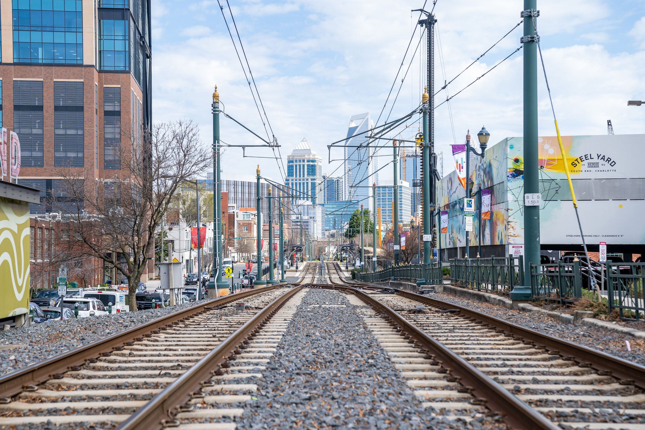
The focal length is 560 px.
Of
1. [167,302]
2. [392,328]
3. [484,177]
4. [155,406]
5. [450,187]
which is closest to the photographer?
[155,406]

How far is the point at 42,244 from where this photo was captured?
46.5 metres

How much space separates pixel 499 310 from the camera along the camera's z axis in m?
15.1

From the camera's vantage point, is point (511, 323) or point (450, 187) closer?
point (511, 323)

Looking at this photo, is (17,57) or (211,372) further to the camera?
(17,57)

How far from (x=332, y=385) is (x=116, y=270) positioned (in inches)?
2330

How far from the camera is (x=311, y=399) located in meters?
5.66

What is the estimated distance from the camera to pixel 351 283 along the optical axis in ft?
184

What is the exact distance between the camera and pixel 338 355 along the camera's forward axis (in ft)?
26.5

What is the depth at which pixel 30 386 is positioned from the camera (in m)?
6.02

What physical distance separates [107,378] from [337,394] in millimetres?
2824

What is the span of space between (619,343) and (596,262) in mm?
16625

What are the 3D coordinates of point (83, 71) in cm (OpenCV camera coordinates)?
(-2971, -1789, 7019)

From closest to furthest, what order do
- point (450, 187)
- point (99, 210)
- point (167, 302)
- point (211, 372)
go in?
1. point (211, 372)
2. point (99, 210)
3. point (167, 302)
4. point (450, 187)

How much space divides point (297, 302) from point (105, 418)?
14927 mm

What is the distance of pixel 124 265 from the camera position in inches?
2694

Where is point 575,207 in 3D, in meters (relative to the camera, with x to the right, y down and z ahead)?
(6.21, -0.20, 13.86)

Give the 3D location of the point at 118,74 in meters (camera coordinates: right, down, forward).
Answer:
(-26.28, -18.11, 72.88)

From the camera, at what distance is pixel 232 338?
8.88 meters

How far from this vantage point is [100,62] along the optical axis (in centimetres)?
7294

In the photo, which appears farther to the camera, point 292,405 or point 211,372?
point 211,372

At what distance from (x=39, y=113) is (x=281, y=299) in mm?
61802

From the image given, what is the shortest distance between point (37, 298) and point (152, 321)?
32358mm
